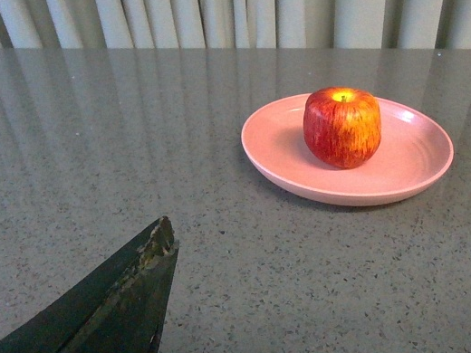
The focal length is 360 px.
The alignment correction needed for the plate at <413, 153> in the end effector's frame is 4.6 inches to the right and 4.5 inches down.
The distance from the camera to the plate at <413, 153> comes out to 14.0 inches.
